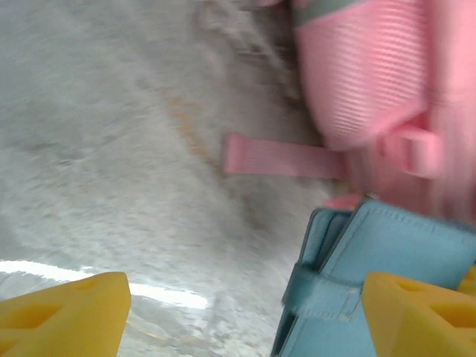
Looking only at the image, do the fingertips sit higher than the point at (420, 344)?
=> yes
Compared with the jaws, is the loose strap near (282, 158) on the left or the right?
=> right
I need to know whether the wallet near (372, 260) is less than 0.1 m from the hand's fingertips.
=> yes
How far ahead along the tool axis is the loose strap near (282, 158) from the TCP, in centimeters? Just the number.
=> 14.4
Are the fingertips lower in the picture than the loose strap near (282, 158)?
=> yes
